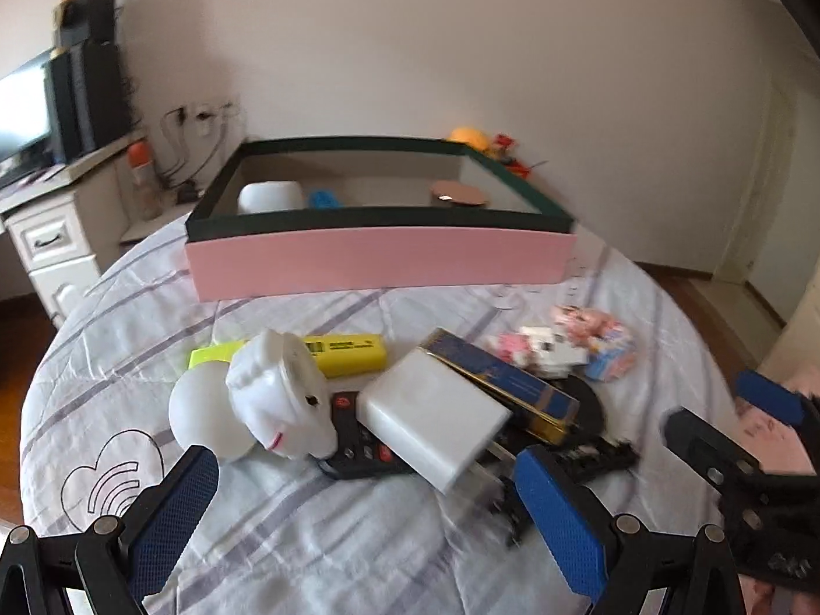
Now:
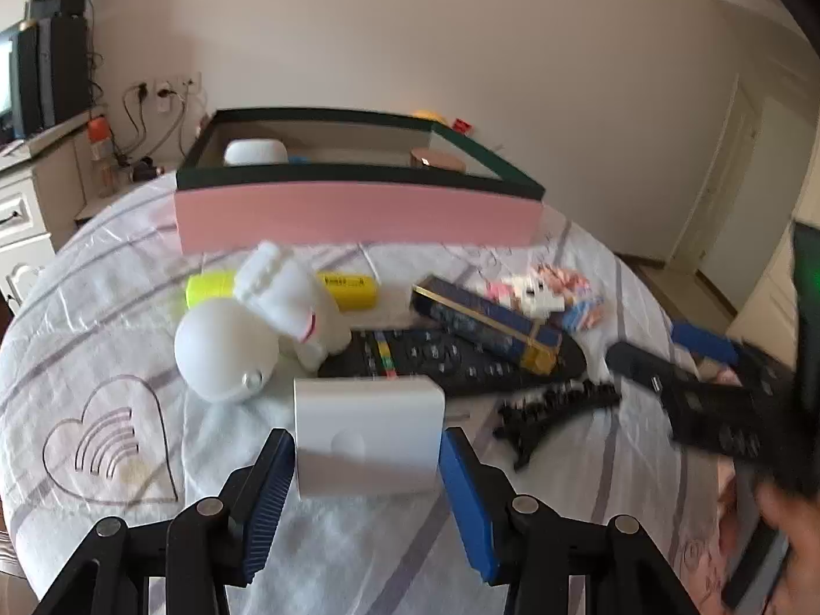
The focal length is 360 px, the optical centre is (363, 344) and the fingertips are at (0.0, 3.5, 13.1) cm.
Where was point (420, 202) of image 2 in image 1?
[439, 244]
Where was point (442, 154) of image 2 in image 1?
[465, 187]
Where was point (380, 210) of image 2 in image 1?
[398, 255]
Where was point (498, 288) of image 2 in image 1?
[513, 342]
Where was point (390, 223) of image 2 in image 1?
[410, 266]
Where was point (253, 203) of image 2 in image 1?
[267, 251]
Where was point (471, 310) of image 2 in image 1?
[475, 376]
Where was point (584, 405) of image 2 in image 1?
[596, 473]
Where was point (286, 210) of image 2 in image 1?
[302, 256]
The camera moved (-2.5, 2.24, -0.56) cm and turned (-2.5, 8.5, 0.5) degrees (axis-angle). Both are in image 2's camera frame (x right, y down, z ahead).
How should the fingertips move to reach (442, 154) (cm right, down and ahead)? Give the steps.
In image 1: (465, 187)
Lens distortion: large, but it has little effect on this depth
Without the rotation = (465, 187) rotated by (2.5, -8.5, -0.5) degrees = (409, 172)
Disparity in x = 409 - 442 = -33 px
Pixels from centre = 409 - 363 = 46 px
Depth = (focal length * move right - pixels from centre * move ahead) / disparity = (360 * (-2.5) - 46 * (-0.56)) / (-33) = (-900 - (-25.76)) / (-33) = -874.24 / (-33) = 26.5 cm
Right of the camera ≈ 6.6 cm
Down from the camera ≈ -15.8 cm
Offset = (right, down, depth) - fingertips = (6.6, -15.8, 26.5) - (0.0, 3.5, 13.1) = (6.6, -19.3, 13.4) cm
Between the fingers? no
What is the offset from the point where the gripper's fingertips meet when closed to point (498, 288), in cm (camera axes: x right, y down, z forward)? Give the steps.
In image 1: (513, 342)
Lens distortion: small
Without the rotation = (513, 342) rotated by (2.5, -8.5, -0.5) degrees = (454, 326)
Disparity in x = 454 - 498 = -44 px
Pixels from centre = 454 - 363 = 91 px
Depth = (focal length * move right - pixels from centre * move ahead) / disparity = (360 * (-2.5) - 91 * (-0.56)) / (-44) = (-900 - (-50.96)) / (-44) = -849.04 / (-44) = 19.3 cm
Right of the camera ≈ 7.7 cm
Down from the camera ≈ -3.2 cm
Offset = (right, down, depth) - fingertips = (7.7, -3.2, 19.3) - (0.0, 3.5, 13.1) = (7.7, -6.7, 6.2) cm
Between the fingers? no
